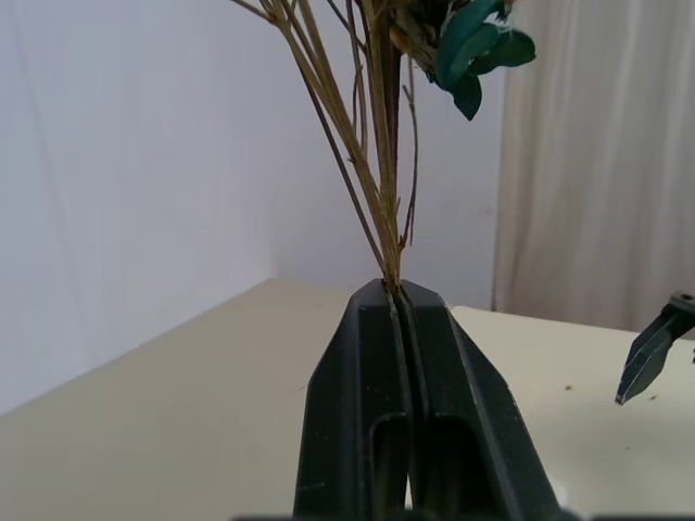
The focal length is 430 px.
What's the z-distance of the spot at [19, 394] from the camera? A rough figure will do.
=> roughly 49 cm
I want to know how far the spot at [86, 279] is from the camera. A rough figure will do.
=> roughly 55 cm
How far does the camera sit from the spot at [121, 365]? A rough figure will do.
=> roughly 59 cm
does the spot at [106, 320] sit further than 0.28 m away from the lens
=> yes
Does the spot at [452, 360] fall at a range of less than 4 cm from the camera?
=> no
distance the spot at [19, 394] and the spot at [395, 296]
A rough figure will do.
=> roughly 59 cm
